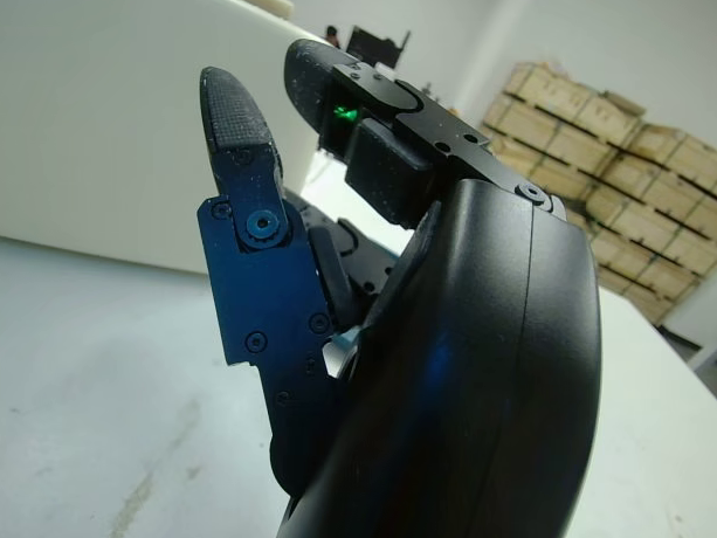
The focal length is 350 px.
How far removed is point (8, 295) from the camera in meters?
0.168

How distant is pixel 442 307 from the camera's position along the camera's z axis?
0.054m

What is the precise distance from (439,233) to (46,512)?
15.7cm

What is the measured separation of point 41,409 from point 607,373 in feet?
1.524

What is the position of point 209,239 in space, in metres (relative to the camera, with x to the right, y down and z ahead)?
(-0.030, -0.006, 0.071)

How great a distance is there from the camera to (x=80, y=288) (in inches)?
7.44

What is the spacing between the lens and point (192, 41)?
0.158 m

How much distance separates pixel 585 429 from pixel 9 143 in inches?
9.59

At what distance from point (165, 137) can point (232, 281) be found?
0.150 meters

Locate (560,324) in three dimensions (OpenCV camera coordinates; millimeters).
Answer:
(32, 9, 57)

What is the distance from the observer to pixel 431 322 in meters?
0.054

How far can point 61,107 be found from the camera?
6.22 inches

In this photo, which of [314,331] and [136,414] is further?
[136,414]

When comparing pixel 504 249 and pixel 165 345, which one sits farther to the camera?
pixel 165 345

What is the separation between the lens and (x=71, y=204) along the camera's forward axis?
7.25 inches

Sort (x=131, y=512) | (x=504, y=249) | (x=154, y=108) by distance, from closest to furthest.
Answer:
(x=504, y=249) < (x=131, y=512) < (x=154, y=108)

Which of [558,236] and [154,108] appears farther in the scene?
[154,108]

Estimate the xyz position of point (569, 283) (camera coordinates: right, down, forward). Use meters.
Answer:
(0.037, 0.003, 0.062)

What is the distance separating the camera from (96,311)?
182 millimetres

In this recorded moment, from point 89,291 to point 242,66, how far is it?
14.7 cm

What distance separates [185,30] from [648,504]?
0.397 m

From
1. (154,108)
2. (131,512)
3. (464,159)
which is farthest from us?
(154,108)

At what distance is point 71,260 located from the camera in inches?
7.94
